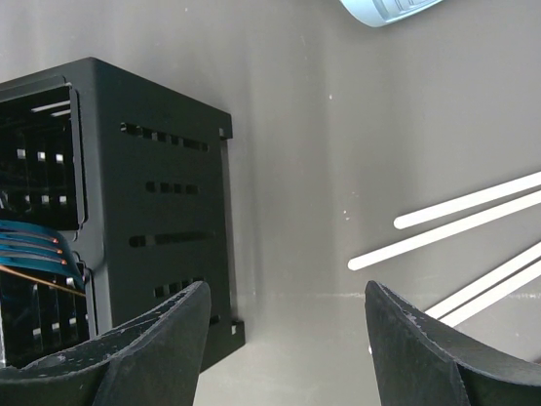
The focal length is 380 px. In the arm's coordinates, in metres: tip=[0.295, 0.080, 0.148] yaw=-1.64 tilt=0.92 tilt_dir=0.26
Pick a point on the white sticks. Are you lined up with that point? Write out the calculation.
White sticks: at (503, 211)
Where the gripper would land, going straight down: (362, 263)
Gap right in the picture ~ 0.089 m
Gap up in the picture ~ 0.036 m
Picture right, in the arm's axes = (cos(yaw), sin(yaw)) = (cos(-1.64), sin(-1.64)) = (-0.069, -0.998)
Picture up, in the arm's axes = (-sin(yaw), cos(yaw)) = (0.998, -0.069)
Move = gap right * picture right + gap up * picture up = 0.089 * (-0.069, -0.998) + 0.036 * (0.998, -0.069) = (0.030, -0.091) m
Target = tip + move = (0.295, 0.080) + (0.030, -0.091) = (0.325, -0.011) m
Length of the move = sqrt(0.030**2 + (-0.091)**2) = 0.096 m
Lined up (within 0.02 m)? 0.096 >= 0.02, so no
